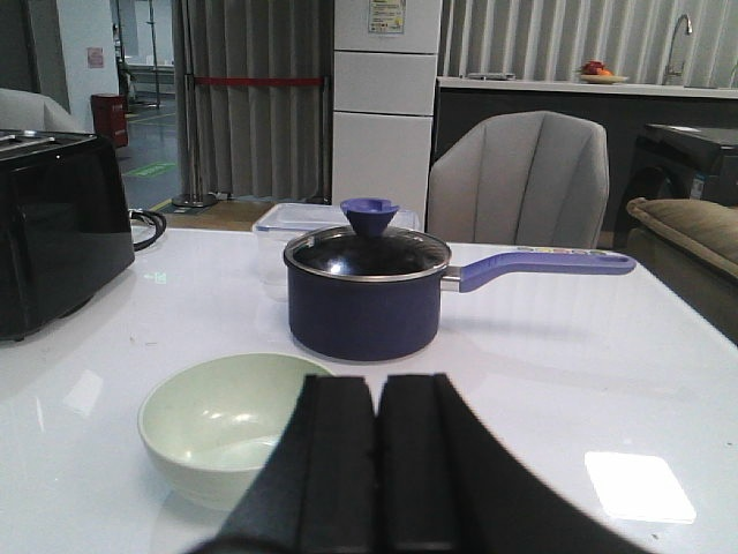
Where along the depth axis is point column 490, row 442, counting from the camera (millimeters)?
Roughly 91 millimeters from the viewpoint.
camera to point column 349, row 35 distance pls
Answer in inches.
Looks like 128.4 inches.
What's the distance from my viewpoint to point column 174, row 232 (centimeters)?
Close to 92.9 centimeters.
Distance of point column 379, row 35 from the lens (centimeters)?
Maybe 323.4 centimeters.
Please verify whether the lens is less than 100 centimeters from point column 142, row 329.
Yes
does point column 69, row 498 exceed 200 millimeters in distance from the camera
Yes
